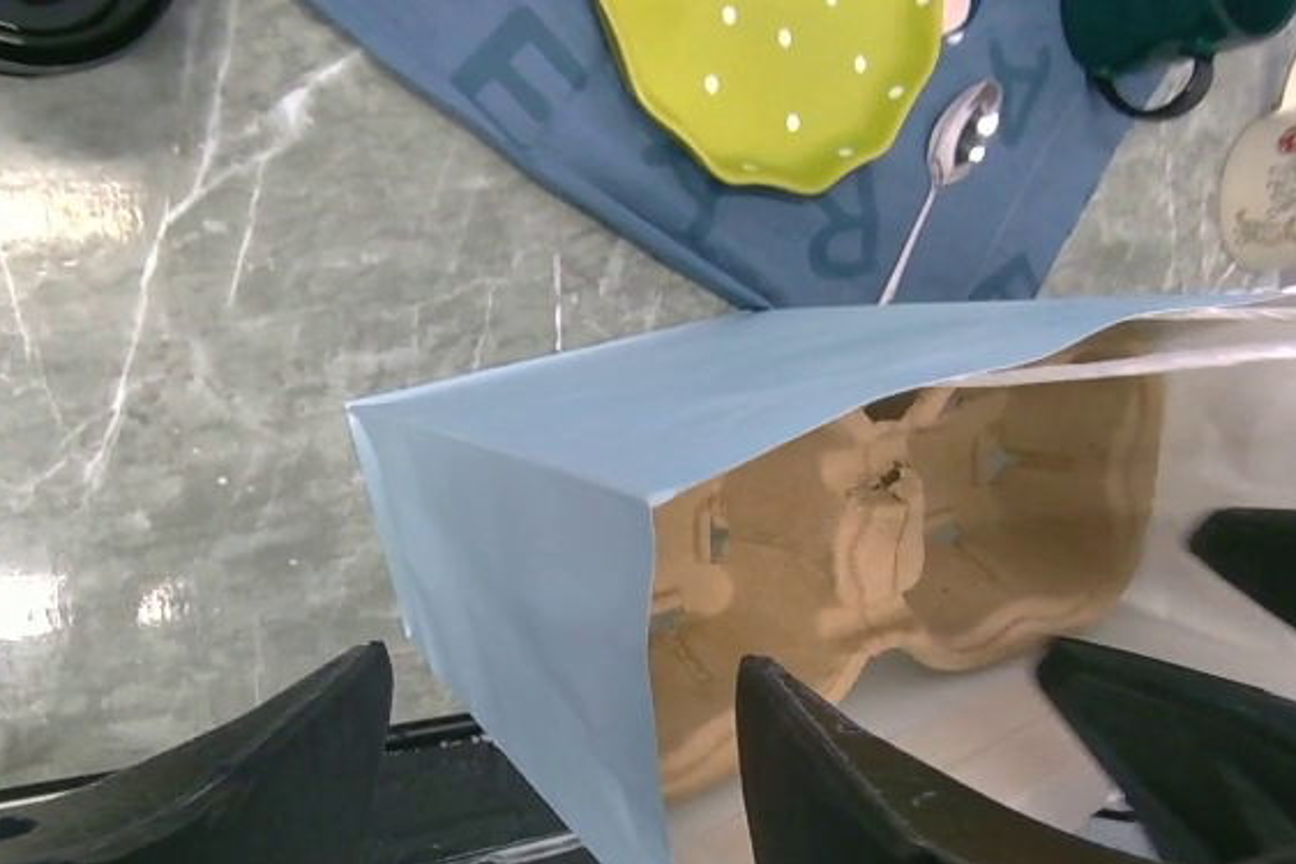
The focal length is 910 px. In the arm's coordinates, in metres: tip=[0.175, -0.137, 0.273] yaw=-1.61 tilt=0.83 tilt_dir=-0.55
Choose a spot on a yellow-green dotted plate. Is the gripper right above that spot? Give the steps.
Yellow-green dotted plate: pixel (787, 93)
Where the gripper would land: (293, 498)
Offset right in the image ≈ 0.234 m
Offset up in the image ≈ 0.188 m
Image right, in the arm's axes = (cos(yaw), sin(yaw)) = (cos(-1.61), sin(-1.61)) = (-0.039, -0.999)
Image up, in the arm's axes = (-sin(yaw), cos(yaw)) = (0.999, -0.039)
Move = offset right × image right + offset up × image up = 0.234 × (-0.039, -0.999) + 0.188 × (0.999, -0.039) = (0.179, -0.241) m
Goal = tip + move = (0.175, -0.137) + (0.179, -0.241) = (0.354, -0.378) m
Distance to move = √(0.179² + (-0.241)²) = 0.300 m
Lined up (within 0.02 m)? 0.300 ≥ 0.02, so no
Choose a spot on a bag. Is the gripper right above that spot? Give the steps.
Bag: pixel (628, 512)
Where the gripper would land: (293, 498)
Offset right in the image ≈ 0.009 m
Offset up in the image ≈ 0.025 m
Image right, in the arm's axes = (cos(yaw), sin(yaw)) = (cos(-1.61), sin(-1.61)) = (-0.039, -0.999)
Image up, in the arm's axes = (-sin(yaw), cos(yaw)) = (0.999, -0.039)
Move = offset right × image right + offset up × image up = 0.009 × (-0.039, -0.999) + 0.025 × (0.999, -0.039) = (0.025, -0.010) m
Goal = tip + move = (0.175, -0.137) + (0.025, -0.010) = (0.200, -0.147) m
Distance to move = √(0.025² + (-0.010)²) = 0.027 m
Lined up (within 0.02 m)? 0.027 ≥ 0.02, so no
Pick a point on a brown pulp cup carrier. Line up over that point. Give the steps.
Brown pulp cup carrier: pixel (955, 528)
Where the gripper would land: (293, 498)
Offset right in the image ≈ 0.187 m
Offset up in the image ≈ 0.000 m
Image right, in the arm's axes = (cos(yaw), sin(yaw)) = (cos(-1.61), sin(-1.61)) = (-0.039, -0.999)
Image up, in the arm's axes = (-sin(yaw), cos(yaw)) = (0.999, -0.039)
Move = offset right × image right + offset up × image up = 0.187 × (-0.039, -0.999) + 0.000 × (0.999, -0.039) = (-0.007, -0.187) m
Goal = tip + move = (0.175, -0.137) + (-0.007, -0.187) = (0.168, -0.324) m
Distance to move = √((-0.007)² + (-0.187)²) = 0.187 m
Already lined up (within 0.02 m)? 0.187 ≥ 0.02, so no
